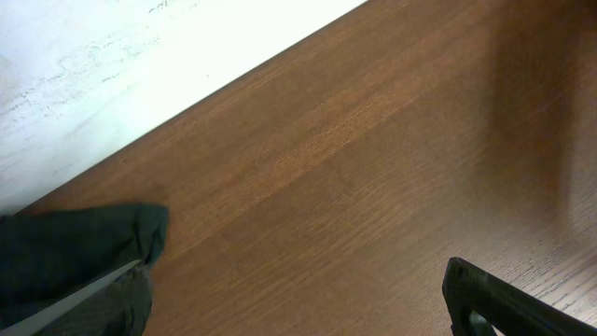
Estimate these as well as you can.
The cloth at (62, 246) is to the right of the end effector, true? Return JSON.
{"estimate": false}

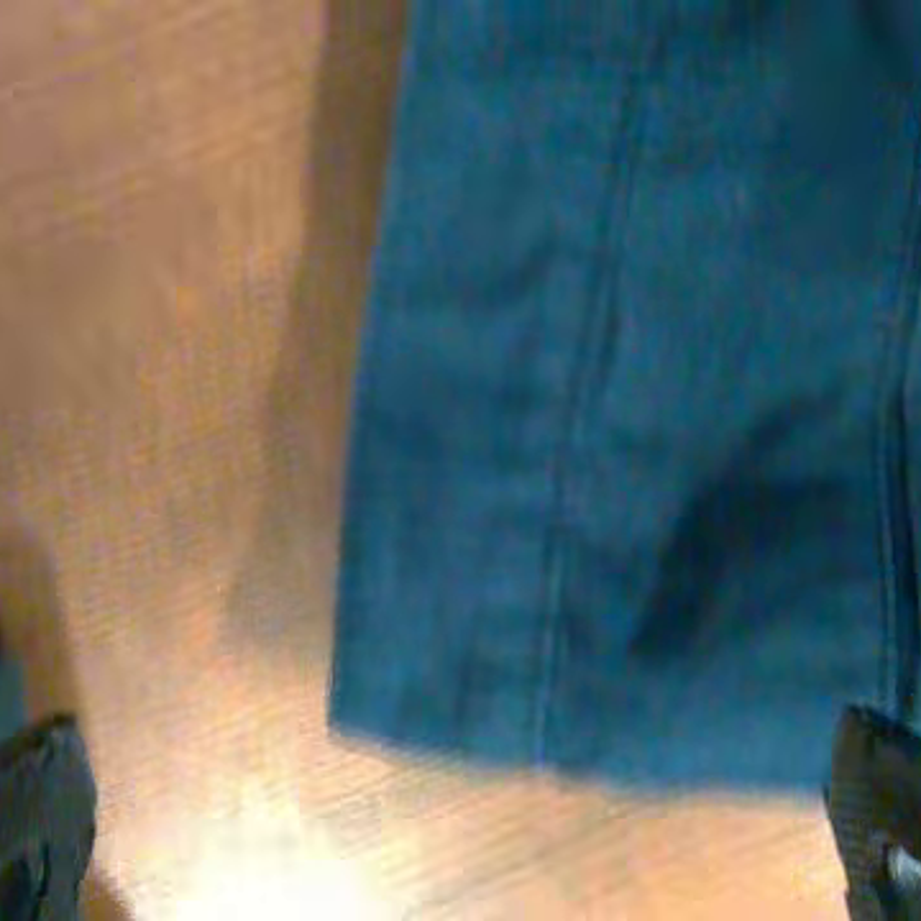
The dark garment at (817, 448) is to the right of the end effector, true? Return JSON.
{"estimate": true}

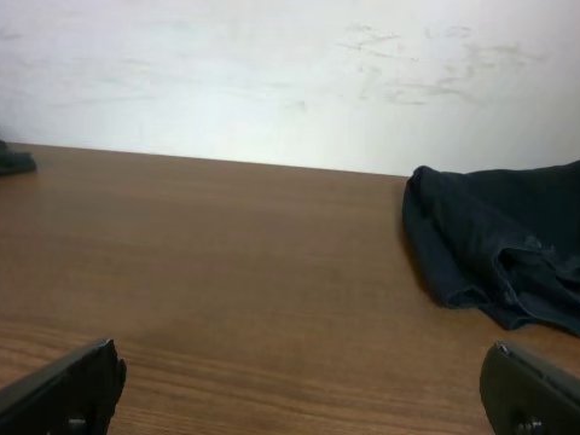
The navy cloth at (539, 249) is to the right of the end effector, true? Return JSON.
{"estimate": true}

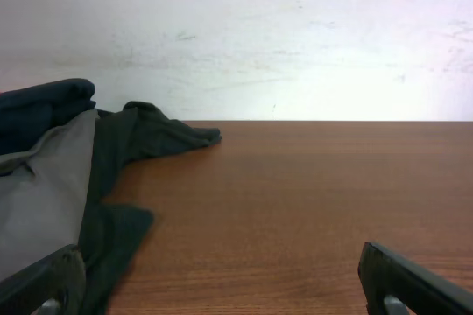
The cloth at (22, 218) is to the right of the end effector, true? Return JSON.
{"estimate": false}

